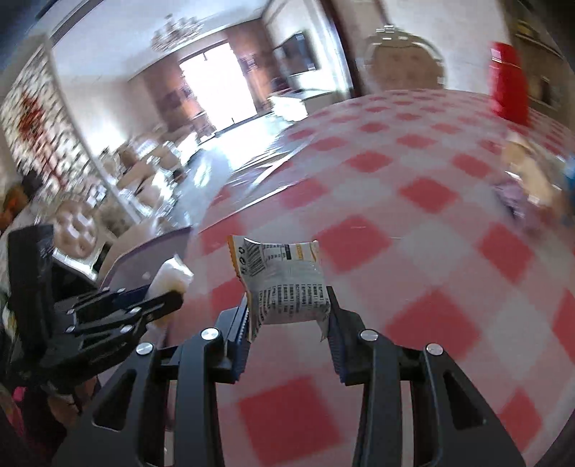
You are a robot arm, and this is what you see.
depth to the point at [433, 87]	84cm
deeper object, the point at [189, 187] vs the point at [183, 114]	the point at [183, 114]
depth difference (the point at [232, 165] farther than the point at [432, 217])	262cm
the point at [142, 227] compared to the point at [218, 88], nearer	the point at [142, 227]
Euclidean the point at [218, 88]–the point at [432, 217]	525cm
the point at [142, 227]–the point at [232, 165] distance	188cm
